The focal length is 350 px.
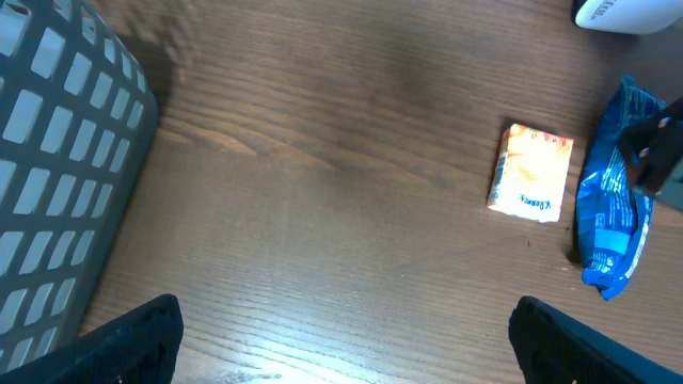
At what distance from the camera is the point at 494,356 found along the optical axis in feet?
0.982

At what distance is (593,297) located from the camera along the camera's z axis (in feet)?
1.005

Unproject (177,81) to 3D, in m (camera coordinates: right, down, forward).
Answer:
(-0.163, -0.109, 0.335)

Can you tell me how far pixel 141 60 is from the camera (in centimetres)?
33.8

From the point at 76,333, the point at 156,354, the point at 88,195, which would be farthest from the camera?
the point at 76,333

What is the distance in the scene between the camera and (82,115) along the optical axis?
0.213 m

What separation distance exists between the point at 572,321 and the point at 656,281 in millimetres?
330

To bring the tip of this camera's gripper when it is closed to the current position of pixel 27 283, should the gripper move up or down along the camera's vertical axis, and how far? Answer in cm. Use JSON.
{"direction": "down", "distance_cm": 2.2}

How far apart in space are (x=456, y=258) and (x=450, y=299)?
1.42 inches

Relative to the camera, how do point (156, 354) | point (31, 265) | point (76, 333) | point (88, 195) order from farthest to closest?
1. point (76, 333)
2. point (88, 195)
3. point (31, 265)
4. point (156, 354)

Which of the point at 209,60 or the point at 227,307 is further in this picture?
the point at 209,60

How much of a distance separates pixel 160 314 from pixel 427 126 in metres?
0.286

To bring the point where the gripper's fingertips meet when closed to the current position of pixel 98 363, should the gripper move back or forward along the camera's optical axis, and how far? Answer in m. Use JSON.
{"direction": "back", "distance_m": 0.027}

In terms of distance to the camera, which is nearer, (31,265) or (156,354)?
(156,354)

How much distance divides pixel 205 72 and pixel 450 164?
25.3cm

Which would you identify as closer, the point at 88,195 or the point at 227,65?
the point at 88,195

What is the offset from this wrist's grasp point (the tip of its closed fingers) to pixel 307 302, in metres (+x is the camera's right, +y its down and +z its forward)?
(-0.032, 0.063, 0.211)

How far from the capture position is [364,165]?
323 mm

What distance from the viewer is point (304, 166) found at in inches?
12.72

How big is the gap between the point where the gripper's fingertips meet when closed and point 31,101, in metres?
0.195

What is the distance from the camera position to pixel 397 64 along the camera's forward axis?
338 mm

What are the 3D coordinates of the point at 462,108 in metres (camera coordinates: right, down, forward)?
(0.113, -0.082, 0.332)

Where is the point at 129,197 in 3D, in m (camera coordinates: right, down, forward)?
(-0.200, 0.004, 0.319)

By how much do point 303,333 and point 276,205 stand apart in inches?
4.55

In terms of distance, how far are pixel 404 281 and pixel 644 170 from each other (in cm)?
18.9

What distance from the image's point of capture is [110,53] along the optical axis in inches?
8.99

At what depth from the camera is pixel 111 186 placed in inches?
10.60
